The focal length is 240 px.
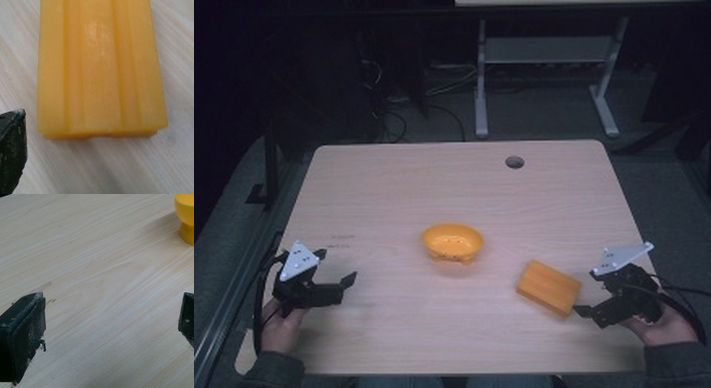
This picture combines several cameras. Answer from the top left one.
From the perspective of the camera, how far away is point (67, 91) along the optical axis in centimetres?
13.2

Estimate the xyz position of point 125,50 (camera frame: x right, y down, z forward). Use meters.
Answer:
(0.017, -0.028, 0.141)

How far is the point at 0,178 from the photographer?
71 mm

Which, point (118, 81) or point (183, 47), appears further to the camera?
point (183, 47)

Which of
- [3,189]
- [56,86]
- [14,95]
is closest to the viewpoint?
[3,189]

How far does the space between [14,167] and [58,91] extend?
0.058 meters

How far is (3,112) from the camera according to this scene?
15.7 centimetres

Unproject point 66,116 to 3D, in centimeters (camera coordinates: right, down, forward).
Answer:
(-1.6, 1.1, 12.7)

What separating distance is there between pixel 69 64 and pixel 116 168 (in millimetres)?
71

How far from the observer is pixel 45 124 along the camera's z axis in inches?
4.93

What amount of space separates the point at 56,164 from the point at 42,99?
0.046 metres

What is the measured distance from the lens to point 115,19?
0.148 meters

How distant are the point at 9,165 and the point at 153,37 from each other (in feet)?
0.360

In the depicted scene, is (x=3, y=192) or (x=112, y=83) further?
(x=112, y=83)

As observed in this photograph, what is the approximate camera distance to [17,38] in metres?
0.176

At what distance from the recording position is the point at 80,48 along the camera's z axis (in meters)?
0.140

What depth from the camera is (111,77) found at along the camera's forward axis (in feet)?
0.444

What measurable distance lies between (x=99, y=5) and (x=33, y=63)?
0.061 metres

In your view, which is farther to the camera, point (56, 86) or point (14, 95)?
point (14, 95)

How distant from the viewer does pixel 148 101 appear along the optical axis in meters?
0.132

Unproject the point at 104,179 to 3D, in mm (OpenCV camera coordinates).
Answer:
(5, 52, 146)

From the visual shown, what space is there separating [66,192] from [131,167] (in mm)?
43

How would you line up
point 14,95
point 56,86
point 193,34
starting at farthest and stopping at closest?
point 193,34, point 14,95, point 56,86
